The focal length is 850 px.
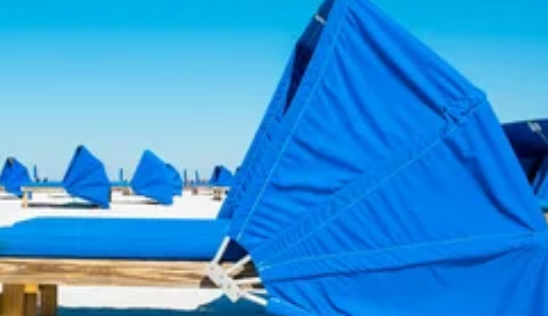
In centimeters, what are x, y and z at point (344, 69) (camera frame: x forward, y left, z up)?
(509, -40, 52)

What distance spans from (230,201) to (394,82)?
2158 millimetres

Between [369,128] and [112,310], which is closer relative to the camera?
[369,128]

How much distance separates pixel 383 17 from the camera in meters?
5.19

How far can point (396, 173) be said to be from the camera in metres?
4.95

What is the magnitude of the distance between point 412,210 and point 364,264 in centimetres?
42

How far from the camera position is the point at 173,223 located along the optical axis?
270 inches

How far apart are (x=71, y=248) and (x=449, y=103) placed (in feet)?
7.68

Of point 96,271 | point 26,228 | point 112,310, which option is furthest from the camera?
point 112,310

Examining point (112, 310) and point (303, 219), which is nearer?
point (303, 219)

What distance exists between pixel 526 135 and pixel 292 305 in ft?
46.8

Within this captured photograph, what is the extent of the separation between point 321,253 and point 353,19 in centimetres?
140

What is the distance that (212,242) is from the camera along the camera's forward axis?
543 cm

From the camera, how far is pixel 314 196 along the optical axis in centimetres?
495

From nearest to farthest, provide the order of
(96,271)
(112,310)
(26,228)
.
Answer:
(96,271)
(26,228)
(112,310)

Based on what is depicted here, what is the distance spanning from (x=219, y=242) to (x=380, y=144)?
122 cm

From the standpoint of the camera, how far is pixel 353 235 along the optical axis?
4.85 m

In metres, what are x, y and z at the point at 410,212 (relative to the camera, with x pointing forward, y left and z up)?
(4.93, -0.73, -0.30)

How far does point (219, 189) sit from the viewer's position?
3869 centimetres

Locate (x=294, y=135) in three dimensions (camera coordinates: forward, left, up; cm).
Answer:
(501, -11, 13)

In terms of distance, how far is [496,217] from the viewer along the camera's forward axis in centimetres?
503

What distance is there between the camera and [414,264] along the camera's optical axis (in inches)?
192

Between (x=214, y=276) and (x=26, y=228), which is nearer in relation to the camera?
(x=214, y=276)
